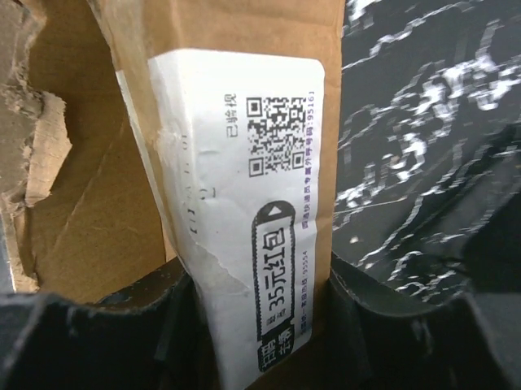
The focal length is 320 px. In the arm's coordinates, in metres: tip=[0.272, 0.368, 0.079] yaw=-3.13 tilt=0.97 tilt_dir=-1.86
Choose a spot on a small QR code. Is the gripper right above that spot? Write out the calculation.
Small QR code: at (275, 118)
Spot straight below the gripper: (221, 231)
Gap right in the image ≈ -0.028 m (measured in the arm's xy plane; from this camera angle, the point appears right of the landing spot)
Gap up in the image ≈ 0.033 m
Image right, in the arm's axes = (cos(yaw), sin(yaw)) = (cos(-3.13), sin(-3.13)) = (-1.000, -0.012)
Image up, in the arm's axes = (-sin(yaw), cos(yaw)) = (0.012, -1.000)
Move = gap right · image right + gap up · image up = -0.028 · (-1.000, -0.012) + 0.033 · (0.012, -1.000) = (0.028, -0.033) m
New position = tip + move = (0.272, 0.368) + (0.028, -0.033) = (0.300, 0.335) m
Distance to move = √(0.028² + (-0.033)²) = 0.043 m
Lined up (within 0.02 m)? 0.043 ≥ 0.02, so no
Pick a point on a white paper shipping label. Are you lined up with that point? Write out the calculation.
White paper shipping label: at (241, 114)
Spot straight below the gripper: (221, 231)
Gap right in the image ≈ -0.036 m (measured in the arm's xy plane; from this camera angle, the point appears right of the landing spot)
Gap up in the image ≈ 0.033 m
Image right, in the arm's axes = (cos(yaw), sin(yaw)) = (cos(-3.13), sin(-3.13)) = (-1.000, -0.012)
Image up, in the arm's axes = (-sin(yaw), cos(yaw)) = (0.012, -1.000)
Move = gap right · image right + gap up · image up = -0.036 · (-1.000, -0.012) + 0.033 · (0.012, -1.000) = (0.036, -0.033) m
New position = tip + move = (0.272, 0.368) + (0.036, -0.033) = (0.308, 0.335) m
Distance to move = √(0.036² + (-0.033)²) = 0.049 m
Lined up (within 0.02 m)? 0.049 ≥ 0.02, so no
